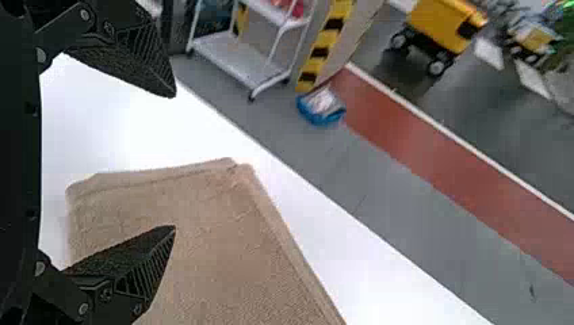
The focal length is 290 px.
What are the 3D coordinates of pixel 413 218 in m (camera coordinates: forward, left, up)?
(1.623, -0.702, -0.319)

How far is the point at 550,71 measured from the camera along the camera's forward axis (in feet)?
20.90

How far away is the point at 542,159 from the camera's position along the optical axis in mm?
2974

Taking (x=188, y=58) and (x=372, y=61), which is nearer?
(x=188, y=58)

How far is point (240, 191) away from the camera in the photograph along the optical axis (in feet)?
0.98

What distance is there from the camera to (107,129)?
11.53 inches

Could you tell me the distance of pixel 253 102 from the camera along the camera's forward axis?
1797 millimetres

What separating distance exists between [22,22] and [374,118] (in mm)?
2274

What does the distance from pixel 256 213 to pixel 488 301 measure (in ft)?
5.39

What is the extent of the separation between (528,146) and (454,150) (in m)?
1.40

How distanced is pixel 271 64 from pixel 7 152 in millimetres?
2034

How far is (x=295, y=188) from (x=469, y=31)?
355.8 centimetres

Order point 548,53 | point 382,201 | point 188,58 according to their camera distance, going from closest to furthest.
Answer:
point 382,201 < point 188,58 < point 548,53

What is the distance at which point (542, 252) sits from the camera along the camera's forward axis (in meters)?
1.86

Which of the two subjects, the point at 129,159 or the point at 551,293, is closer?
the point at 129,159

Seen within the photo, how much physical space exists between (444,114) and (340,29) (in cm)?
162.9

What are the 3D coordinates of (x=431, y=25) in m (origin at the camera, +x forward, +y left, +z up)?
(3.186, -1.578, 1.494)

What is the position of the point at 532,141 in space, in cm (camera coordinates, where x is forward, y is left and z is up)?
(323.0, -273.4, 22.0)

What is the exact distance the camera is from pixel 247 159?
1.101 ft

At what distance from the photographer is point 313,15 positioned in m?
1.74

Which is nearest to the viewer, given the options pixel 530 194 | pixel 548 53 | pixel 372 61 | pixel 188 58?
pixel 188 58

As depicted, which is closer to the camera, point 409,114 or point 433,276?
point 433,276

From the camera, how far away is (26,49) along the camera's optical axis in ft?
0.32
